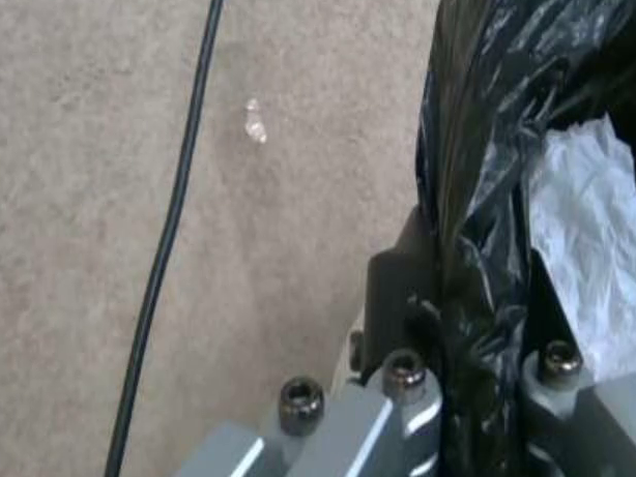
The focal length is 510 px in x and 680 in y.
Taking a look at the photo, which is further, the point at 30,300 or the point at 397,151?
the point at 397,151

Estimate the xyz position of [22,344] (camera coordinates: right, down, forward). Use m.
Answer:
(-0.186, 0.051, 0.342)

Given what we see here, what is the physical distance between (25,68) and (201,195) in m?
0.14

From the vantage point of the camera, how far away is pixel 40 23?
40.4 cm

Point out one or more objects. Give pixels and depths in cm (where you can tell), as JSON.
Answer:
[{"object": "tiny pale scrap", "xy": [254, 122], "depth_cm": 40.6}, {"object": "folded black bag", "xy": [480, 215]}]

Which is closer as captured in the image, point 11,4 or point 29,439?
point 29,439

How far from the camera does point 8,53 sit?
1.295 ft

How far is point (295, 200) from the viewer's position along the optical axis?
1.292 feet

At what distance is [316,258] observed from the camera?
38.3cm

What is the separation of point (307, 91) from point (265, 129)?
0.145ft

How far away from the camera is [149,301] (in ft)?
1.17

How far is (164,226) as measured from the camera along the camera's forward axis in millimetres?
374

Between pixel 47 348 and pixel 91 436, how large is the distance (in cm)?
5.2

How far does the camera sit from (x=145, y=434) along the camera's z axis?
33.5 centimetres

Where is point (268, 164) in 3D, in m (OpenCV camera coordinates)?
(-0.036, -0.043, 0.399)

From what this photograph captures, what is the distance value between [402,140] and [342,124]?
0.169ft

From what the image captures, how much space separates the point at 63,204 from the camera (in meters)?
0.37
